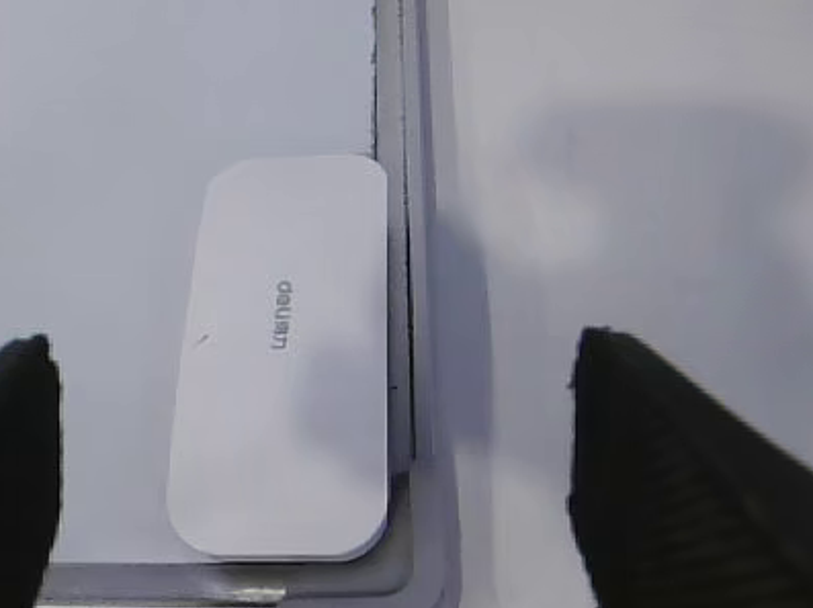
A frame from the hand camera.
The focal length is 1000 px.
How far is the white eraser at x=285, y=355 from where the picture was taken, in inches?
11.4 inches
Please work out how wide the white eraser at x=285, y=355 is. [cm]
6.0 centimetres
